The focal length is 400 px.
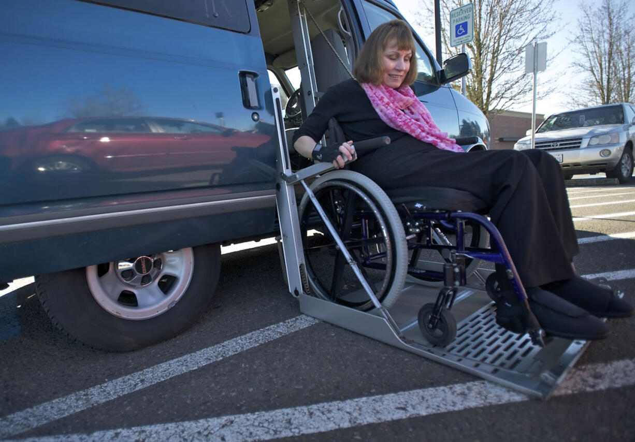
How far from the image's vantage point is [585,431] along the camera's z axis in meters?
1.14

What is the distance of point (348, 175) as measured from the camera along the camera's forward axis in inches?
76.6

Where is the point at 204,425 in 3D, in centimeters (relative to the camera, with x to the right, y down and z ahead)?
(-38, 68, 133)

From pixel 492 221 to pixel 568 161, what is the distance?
7413 millimetres

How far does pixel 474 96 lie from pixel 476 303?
45.9 ft

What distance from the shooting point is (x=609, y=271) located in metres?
2.53

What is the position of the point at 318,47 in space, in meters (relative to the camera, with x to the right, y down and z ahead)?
(0.01, -1.41, 3.25)

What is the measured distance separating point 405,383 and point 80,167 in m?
1.49

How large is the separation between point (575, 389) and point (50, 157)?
202cm

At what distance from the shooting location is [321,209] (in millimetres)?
2020

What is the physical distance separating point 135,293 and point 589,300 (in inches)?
75.8

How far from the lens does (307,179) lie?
2600 millimetres

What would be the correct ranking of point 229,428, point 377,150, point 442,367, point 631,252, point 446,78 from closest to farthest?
point 229,428, point 442,367, point 377,150, point 631,252, point 446,78

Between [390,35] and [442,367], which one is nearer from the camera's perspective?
[442,367]

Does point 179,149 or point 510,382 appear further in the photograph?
point 179,149

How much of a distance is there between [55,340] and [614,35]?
971 inches

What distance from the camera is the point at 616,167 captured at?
7660 millimetres

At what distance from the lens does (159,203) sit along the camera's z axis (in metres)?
1.76

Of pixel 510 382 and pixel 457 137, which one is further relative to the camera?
pixel 457 137

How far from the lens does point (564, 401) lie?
128 cm

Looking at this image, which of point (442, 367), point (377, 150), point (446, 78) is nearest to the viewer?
point (442, 367)

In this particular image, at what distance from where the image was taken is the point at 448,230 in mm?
2553

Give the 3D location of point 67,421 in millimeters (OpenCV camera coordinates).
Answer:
(-877, 703, 1396)
